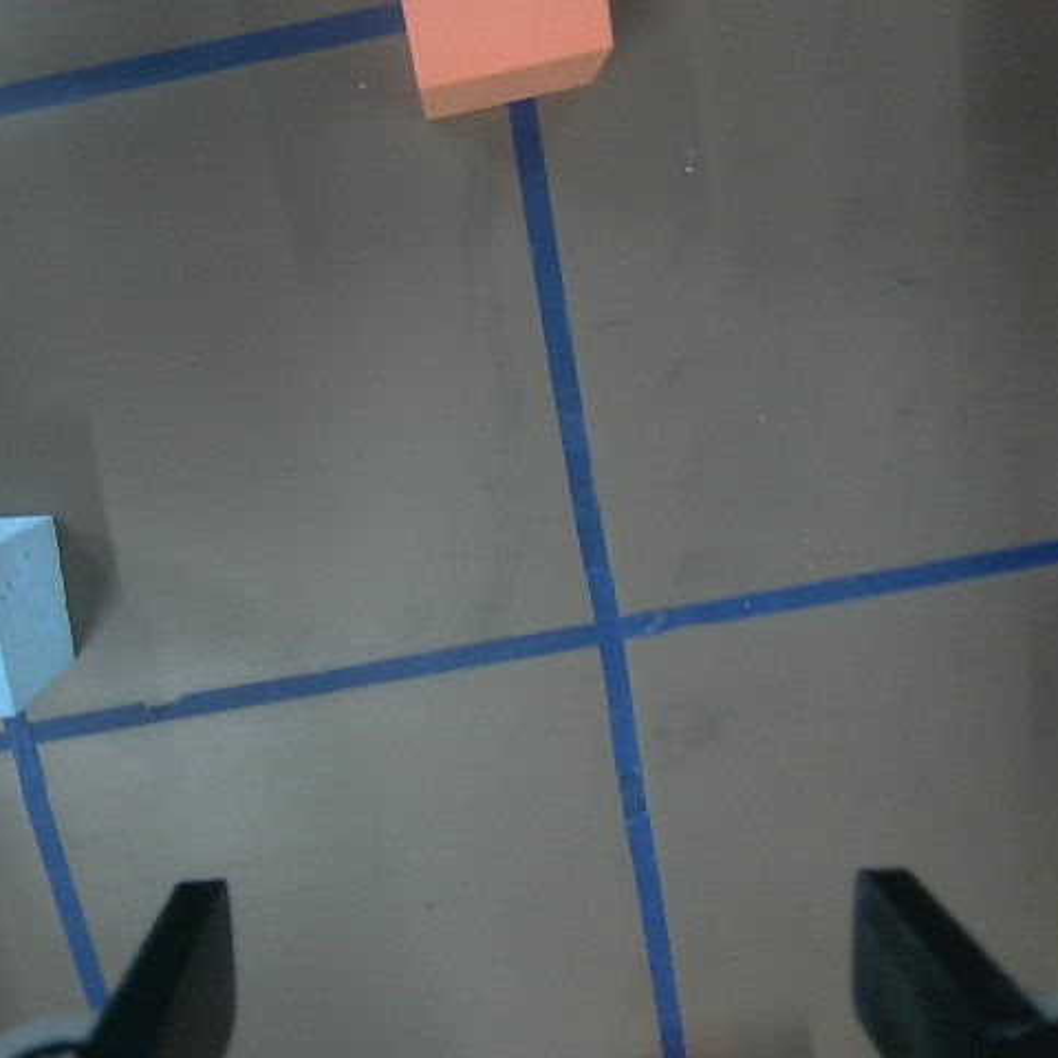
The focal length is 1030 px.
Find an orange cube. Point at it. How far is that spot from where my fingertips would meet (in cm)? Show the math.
Where the fingertips would meet: at (536, 898), depth: about 16.0 cm
Orange cube: at (483, 54), depth: about 30.3 cm
Forward = object depth - fingertip depth = 30.3 - 16.0 = 14.3 cm
Right of the fingertips: about -0.5 cm
Down from the fingertips: about -19.8 cm
Total distance = sqrt(forward^2 + right^2 + down^2) = sqrt(14.3^2 + (-0.5)^2 + (-19.8)^2) = 24.4 cm
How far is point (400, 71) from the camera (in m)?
0.358
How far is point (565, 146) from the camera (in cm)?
36.3
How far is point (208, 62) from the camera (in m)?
0.358
